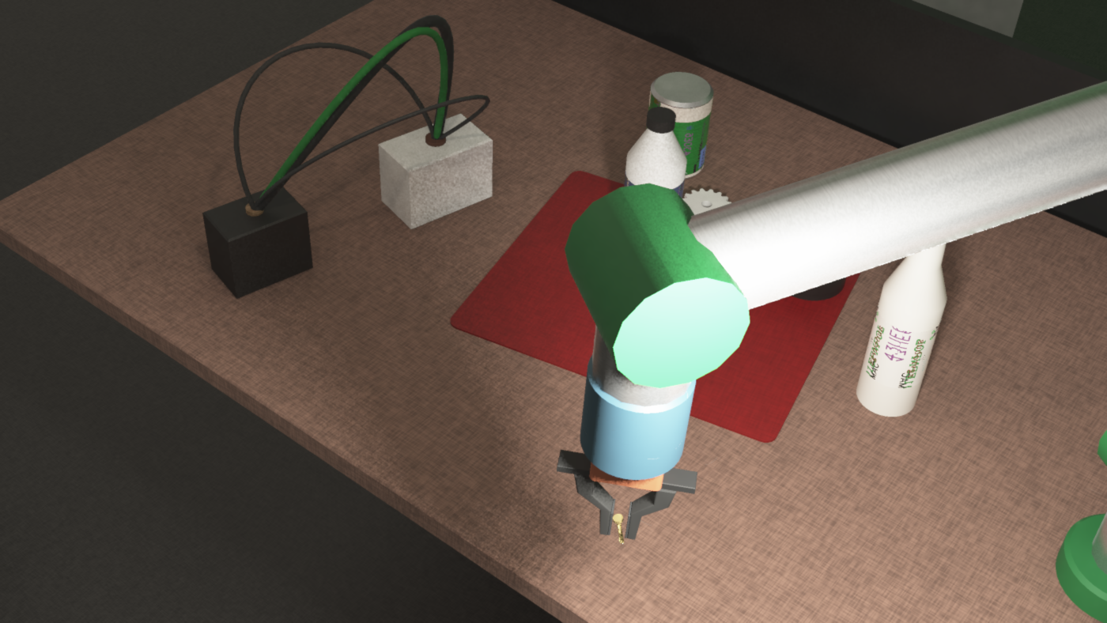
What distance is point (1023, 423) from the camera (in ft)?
4.536

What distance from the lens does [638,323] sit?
760 mm

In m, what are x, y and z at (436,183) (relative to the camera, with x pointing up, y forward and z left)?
(0.144, 1.555, 0.131)

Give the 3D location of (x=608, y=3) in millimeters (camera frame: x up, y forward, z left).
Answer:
(441, 1980, -79)

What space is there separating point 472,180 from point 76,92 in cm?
183.8

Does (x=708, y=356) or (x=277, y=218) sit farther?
(x=277, y=218)

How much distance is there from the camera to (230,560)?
2.159m

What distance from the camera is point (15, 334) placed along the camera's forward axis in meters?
2.519

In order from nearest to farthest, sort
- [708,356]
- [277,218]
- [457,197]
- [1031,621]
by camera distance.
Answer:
[708,356] → [1031,621] → [277,218] → [457,197]

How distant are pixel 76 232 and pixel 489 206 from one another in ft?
1.525

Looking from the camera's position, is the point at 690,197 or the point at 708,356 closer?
the point at 708,356

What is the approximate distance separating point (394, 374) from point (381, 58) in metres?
0.317

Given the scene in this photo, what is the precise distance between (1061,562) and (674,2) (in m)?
0.978

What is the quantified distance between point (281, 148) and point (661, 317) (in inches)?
40.17

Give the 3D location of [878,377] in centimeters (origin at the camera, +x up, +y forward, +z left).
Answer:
(-6.5, 135.7, -31.9)

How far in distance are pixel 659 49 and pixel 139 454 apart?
3.654 ft

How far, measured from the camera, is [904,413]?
54.48 inches

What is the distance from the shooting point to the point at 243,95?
1.411 m

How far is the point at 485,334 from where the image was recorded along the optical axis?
144.6cm

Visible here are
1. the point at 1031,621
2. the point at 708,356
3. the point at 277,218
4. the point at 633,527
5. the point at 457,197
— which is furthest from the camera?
the point at 457,197

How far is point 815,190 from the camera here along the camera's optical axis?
799 millimetres

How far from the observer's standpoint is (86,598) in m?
2.096
